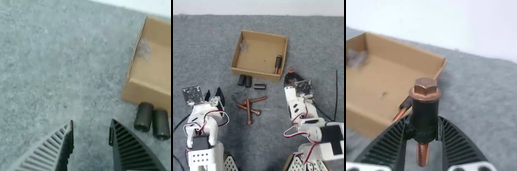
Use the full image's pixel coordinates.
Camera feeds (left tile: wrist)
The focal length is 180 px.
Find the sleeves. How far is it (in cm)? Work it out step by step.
Pixel: (153, 120)
Opposite edges: (159, 109), (162, 140)
Apparent size = sqrt((162 - 159)**2 + (140 - 109)**2) = 31 px
Physical size ~ 3.4 cm
Depth = focal length * physical size / apparent size = 180 * 3.4 / 31 = 19.7 cm
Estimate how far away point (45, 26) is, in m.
0.28
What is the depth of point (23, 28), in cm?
26.9
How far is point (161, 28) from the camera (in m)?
0.27
